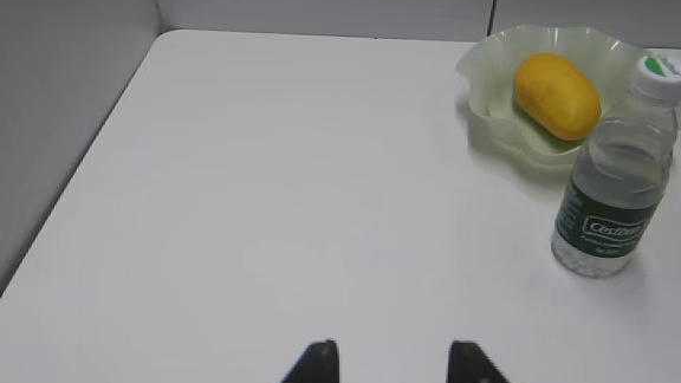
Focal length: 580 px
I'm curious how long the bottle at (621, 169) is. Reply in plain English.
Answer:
It comes to about 167 mm.
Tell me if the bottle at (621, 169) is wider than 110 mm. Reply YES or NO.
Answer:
NO
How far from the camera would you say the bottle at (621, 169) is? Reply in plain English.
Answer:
It's roughly 380 mm from the lens.
